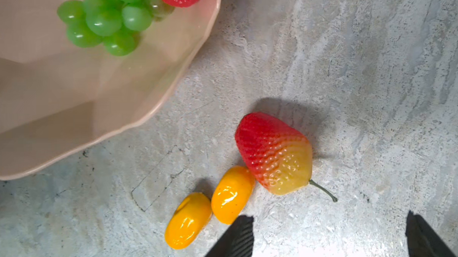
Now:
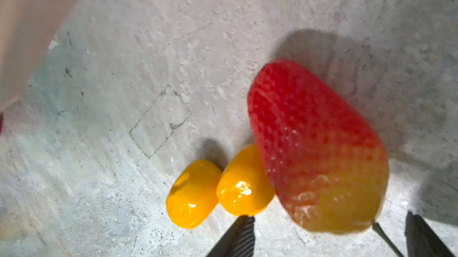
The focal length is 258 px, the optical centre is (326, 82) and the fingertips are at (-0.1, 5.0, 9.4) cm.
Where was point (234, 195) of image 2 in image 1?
[225, 200]
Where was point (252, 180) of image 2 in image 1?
[238, 182]
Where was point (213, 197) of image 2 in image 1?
[207, 210]
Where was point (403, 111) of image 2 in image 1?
[317, 129]
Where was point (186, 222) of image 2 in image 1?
[182, 239]
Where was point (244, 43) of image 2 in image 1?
[231, 109]
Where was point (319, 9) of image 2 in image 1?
[272, 86]
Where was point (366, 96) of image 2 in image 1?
[298, 125]
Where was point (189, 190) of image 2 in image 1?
[189, 207]
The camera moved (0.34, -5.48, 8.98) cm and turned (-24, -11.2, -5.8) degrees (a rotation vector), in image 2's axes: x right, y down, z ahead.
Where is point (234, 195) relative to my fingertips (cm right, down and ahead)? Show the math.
Match in image 1: (225, 200)
Lens distortion: small
With the camera's turn undone = (225, 200) rotated by (24, 11.2, 5.8) degrees = (281, 75)
Shift in y = 75 - 195 = -120 px
Pixels from centre = 75 - 82 = -7 px
Depth = (focal length × move down - pixels from centre × move ahead) / shift = (258 × (-5.48) - (-7) × 8.98) / (-120) = (-1413.84 - (-62.86)) / (-120) = -1350.98 / (-120) = 11.3 cm
Right of the camera ≈ -4.0 cm
Down from the camera ≈ 4.6 cm
Offset = (right, down, depth) - fingertips = (-4.0, 4.6, 11.3) - (-0.1, 5.0, 9.4) = (-3.9, -0.4, 1.9) cm
Between the fingers? no
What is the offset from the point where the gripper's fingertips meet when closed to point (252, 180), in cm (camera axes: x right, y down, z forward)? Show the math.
Match in image 1: (238, 182)
Lens distortion: small
With the camera's turn undone = (238, 182) rotated by (24, 11.2, 5.8) degrees = (292, 61)
Shift in y = 61 - 180 = -119 px
Pixels from centre = 61 - 82 = -21 px
Depth = (focal length × move down - pixels from centre × move ahead) / shift = (258 × (-5.48) - (-21) × 8.98) / (-119) = (-1413.84 - (-188.58)) / (-119) = -1225.26 / (-119) = 10.3 cm
Right of the camera ≈ -3.0 cm
Down from the camera ≈ 3.7 cm
Offset = (right, down, depth) - fingertips = (-3.0, 3.7, 10.3) - (-0.1, 5.0, 9.4) = (-2.9, -1.3, 0.9) cm
Between the fingers? maybe
